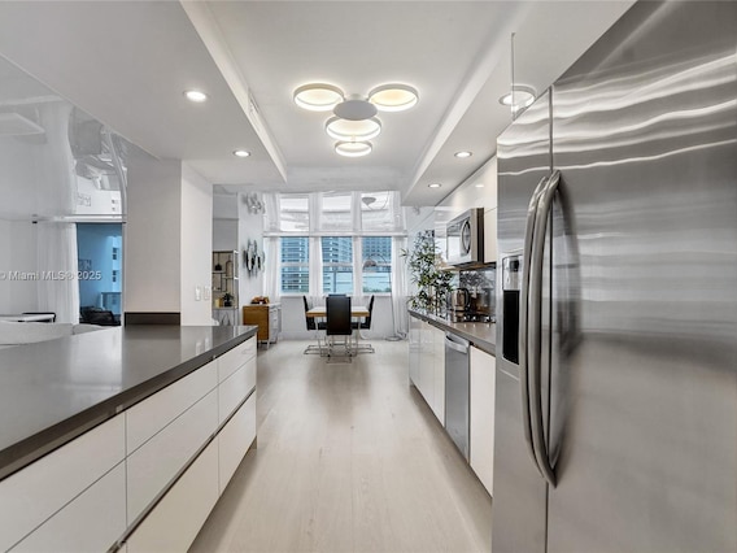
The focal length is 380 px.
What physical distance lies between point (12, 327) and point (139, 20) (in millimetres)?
3949

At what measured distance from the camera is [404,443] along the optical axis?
2943mm

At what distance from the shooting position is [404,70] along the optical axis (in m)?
2.33

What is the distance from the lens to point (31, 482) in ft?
2.44

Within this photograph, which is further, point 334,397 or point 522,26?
point 334,397

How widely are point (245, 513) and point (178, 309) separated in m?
1.63

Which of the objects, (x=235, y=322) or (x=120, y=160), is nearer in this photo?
(x=120, y=160)

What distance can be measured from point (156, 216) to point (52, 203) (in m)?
4.37

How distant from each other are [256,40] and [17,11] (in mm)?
999

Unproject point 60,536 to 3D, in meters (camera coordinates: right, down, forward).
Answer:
(-0.70, 0.59, 0.82)

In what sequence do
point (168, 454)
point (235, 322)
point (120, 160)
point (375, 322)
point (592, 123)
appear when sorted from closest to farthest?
1. point (592, 123)
2. point (168, 454)
3. point (120, 160)
4. point (235, 322)
5. point (375, 322)

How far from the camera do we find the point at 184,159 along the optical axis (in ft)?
9.56

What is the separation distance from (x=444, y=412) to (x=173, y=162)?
291 cm

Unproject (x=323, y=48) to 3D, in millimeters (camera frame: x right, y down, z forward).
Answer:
(-251, -1260, 2080)

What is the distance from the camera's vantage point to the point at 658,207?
0.66 metres

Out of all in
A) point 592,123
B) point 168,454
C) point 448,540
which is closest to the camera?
point 592,123

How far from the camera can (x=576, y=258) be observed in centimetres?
87

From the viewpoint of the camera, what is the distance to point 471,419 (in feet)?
7.81

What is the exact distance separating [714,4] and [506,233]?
0.79 meters

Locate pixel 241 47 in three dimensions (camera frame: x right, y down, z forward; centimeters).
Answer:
(-69, -124, 202)

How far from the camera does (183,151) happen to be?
108 inches

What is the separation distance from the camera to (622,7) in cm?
83
